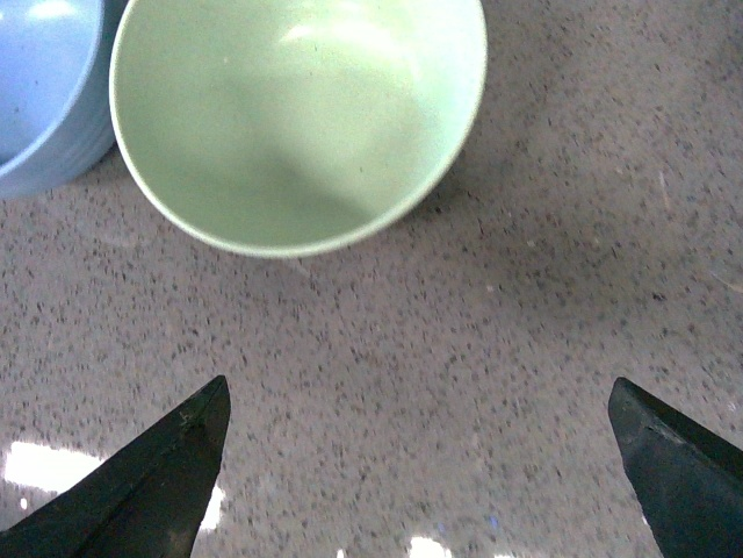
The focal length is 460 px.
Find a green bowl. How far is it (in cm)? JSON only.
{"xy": [296, 116], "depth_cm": 21.7}
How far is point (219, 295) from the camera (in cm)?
21.6
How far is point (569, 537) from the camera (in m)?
0.186
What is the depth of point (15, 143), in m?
0.239
